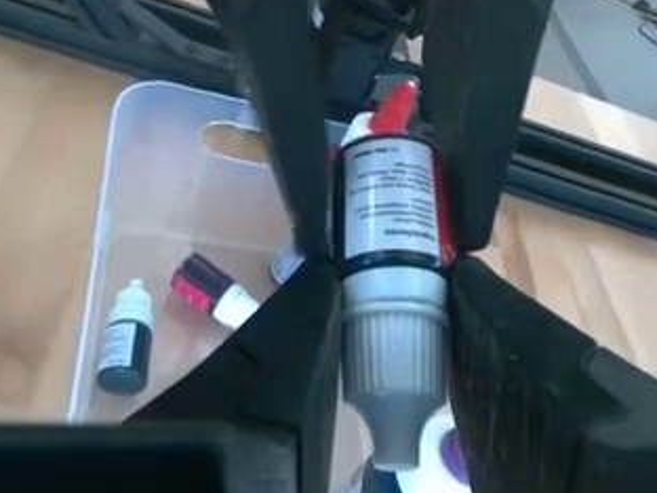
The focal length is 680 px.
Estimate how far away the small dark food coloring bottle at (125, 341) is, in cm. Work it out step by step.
Actual span ≈ 4.4 cm
Edge pixels: (119, 392), (134, 282)
Span in pixels = √((134 − 119)² + (392 − 282)²) = 111 px
Depth = focal length × actual span ÷ span in pixels = 680 × 4.4 ÷ 111 = 27.0 cm
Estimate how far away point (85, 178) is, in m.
0.340
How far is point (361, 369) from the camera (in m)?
0.088
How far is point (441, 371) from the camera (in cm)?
8.9
